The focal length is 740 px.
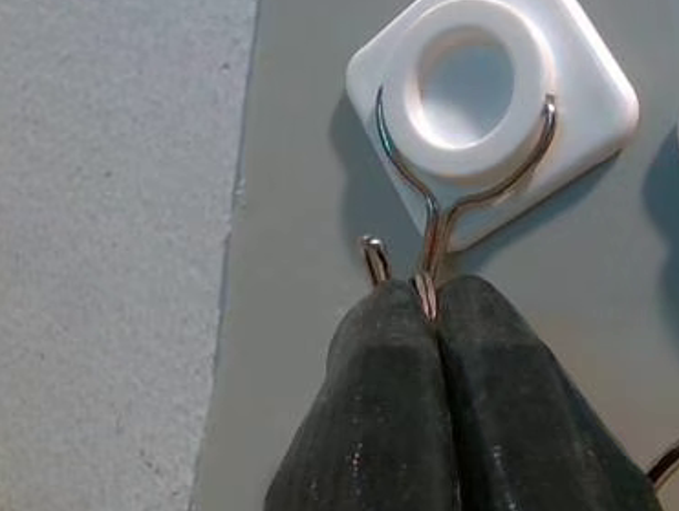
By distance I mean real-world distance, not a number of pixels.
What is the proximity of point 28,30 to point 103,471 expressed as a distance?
0.120 m

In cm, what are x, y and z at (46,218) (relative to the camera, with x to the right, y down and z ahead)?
(-8.0, -1.0, 20.5)

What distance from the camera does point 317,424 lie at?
6.8 cm

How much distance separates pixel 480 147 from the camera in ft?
0.377

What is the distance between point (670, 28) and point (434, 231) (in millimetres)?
47

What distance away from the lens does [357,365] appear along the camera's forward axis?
0.073m

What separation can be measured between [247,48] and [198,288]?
0.056m

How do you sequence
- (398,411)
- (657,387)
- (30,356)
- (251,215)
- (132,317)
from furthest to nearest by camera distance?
1. (30,356)
2. (132,317)
3. (251,215)
4. (657,387)
5. (398,411)

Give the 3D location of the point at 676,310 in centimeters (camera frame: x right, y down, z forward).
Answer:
(5.1, 0.8, 11.0)

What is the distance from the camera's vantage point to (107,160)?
0.621ft

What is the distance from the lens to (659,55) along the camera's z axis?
0.109 metres

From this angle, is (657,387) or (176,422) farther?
(176,422)

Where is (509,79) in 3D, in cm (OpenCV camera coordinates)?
(2.7, -2.7, 11.5)

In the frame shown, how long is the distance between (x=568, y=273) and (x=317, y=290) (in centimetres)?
5.4

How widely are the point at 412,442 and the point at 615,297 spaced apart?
0.214 feet

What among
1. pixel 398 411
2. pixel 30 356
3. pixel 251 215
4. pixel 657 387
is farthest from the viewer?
pixel 30 356

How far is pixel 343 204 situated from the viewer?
5.81 inches

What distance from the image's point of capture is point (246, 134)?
163 mm

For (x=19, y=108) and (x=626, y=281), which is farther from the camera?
(x=19, y=108)

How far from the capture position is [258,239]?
164 mm

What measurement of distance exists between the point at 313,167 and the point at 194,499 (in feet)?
0.281

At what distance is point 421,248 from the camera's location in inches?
5.04
